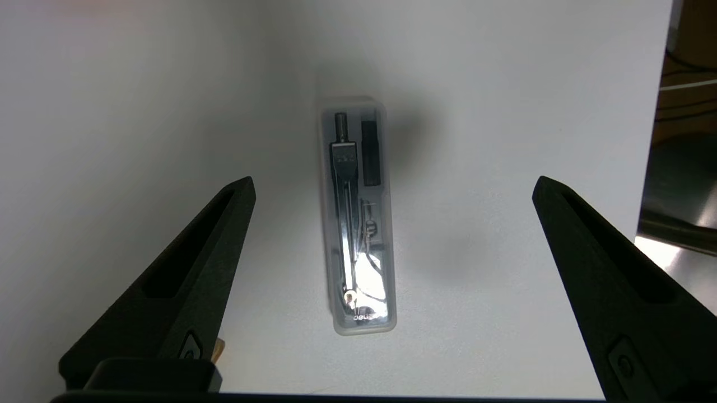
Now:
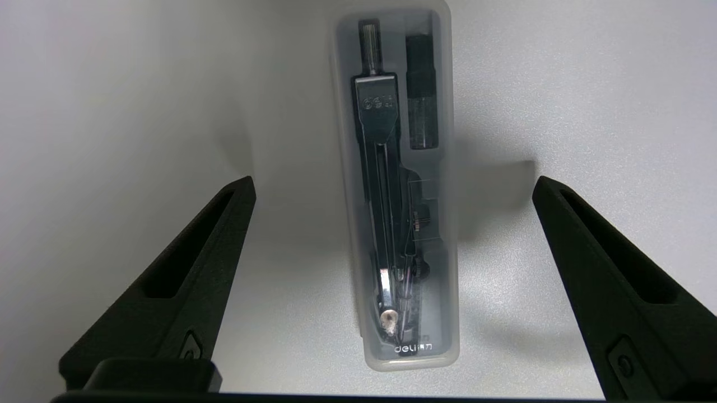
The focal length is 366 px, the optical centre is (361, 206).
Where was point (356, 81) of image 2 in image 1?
[332, 145]
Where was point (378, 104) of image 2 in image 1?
[345, 159]
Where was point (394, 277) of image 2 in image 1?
[353, 267]
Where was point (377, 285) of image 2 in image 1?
[342, 274]
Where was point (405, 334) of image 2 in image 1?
[361, 308]
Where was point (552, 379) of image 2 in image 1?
[461, 340]
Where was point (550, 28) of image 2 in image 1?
[442, 117]
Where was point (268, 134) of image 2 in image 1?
[276, 173]
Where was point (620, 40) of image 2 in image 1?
[482, 124]
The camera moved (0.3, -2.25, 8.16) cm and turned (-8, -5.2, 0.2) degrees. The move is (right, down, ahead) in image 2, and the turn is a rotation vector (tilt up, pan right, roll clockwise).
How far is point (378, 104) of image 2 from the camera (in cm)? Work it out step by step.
Same point in image 1: (345, 159)
Lens distortion: small
With the camera's turn undone = (345, 159) rotated by (8, 5.2, -0.2) degrees = (378, 106)
Parallax in y = 106 - 104 = 2 px, too small to triangulate
Estimated depth ~ 12.5 cm
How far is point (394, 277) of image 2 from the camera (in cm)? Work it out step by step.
Same point in image 1: (353, 267)
Lens distortion: small
With the camera's turn undone = (353, 267) rotated by (8, 5.2, -0.2) degrees = (386, 215)
Parallax in y = 215 - 277 = -62 px
Pixels from centre = 215 - 206 = 9 px
Depth = (focal length * move down - pixels from centre * move ahead) / parallax = (366 * (-2.25) - 9 * 8.16) / (-62) = (-823.5 - 73.44) / (-62) = -896.94 / (-62) = 14.5 cm
